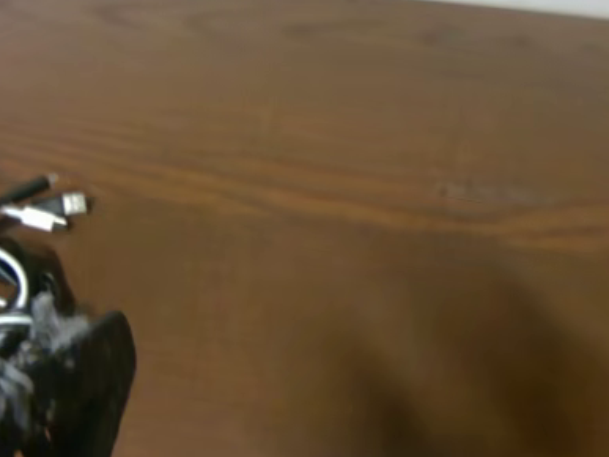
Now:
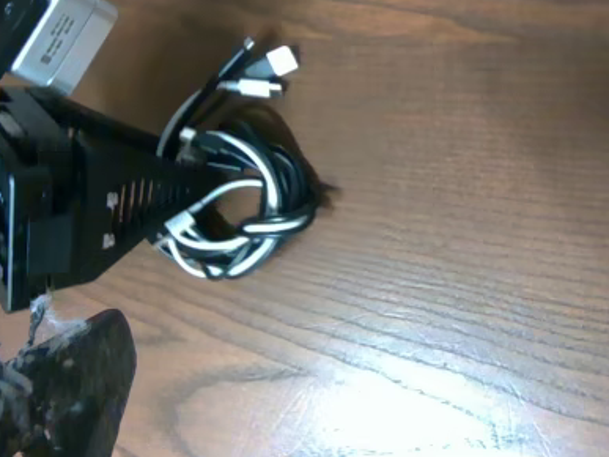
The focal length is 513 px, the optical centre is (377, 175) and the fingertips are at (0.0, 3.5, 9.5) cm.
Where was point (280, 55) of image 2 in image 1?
[75, 199]
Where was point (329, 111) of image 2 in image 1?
[108, 250]
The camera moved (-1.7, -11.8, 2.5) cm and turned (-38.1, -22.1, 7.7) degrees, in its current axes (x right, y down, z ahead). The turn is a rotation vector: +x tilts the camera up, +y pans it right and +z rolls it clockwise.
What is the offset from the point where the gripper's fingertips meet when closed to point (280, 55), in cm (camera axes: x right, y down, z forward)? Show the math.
Match in image 1: (75, 199)
Lens distortion: small
Corrected for the turn = (75, 199) rotated by (38.1, 22.1, -7.7) degrees = (259, -134)
Disparity in y = -134 - 55 = -189 px
Pixels from centre = -134 - 175 = -309 px
Depth = (focal length × move down - pixels from centre × move ahead) / disparity = (513 × (-11.8) - (-309) × 2.5) / (-189) = (-6053.4 - (-772.5)) / (-189) = -5280.9 / (-189) = 27.9 cm
Right of the camera = (x - centre x) × depth / focal length = (280 - 377) × 27.9 / 513 = -5.3 cm
Down from the camera = (y - centre y) × depth / focal length = (55 - 175) × 27.9 / 513 = -6.5 cm
From the fingertips = (right, down, depth) - fingertips = (-5.3, -6.5, 27.9) - (0.0, 3.5, 9.5) = (-5.3, -10.0, 18.4) cm
Would closing now pinch that exact spot? no
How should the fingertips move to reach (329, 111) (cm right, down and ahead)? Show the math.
Match in image 1: (108, 250)
Lens distortion: small
Corrected for the turn = (108, 250) rotated by (38.1, 22.1, -7.7) degrees = (305, -85)
Disparity in y = -85 - 111 = -196 px
Pixels from centre = -85 - 175 = -260 px
Depth = (focal length × move down - pixels from centre × move ahead) / disparity = (513 × (-11.8) - (-260) × 2.5) / (-196) = (-6053.4 - (-650)) / (-196) = -5403.4 / (-196) = 27.6 cm
Right of the camera = (x - centre x) × depth / focal length = (329 - 377) × 27.6 / 513 = -2.6 cm
Down from the camera = (y - centre y) × depth / focal length = (111 - 175) × 27.6 / 513 = -3.4 cm
From the fingertips = (right, down, depth) - fingertips = (-2.6, -3.4, 27.6) - (0.0, 3.5, 9.5) = (-2.6, -6.9, 18.1) cm
Would closing now pinch that exact spot? no
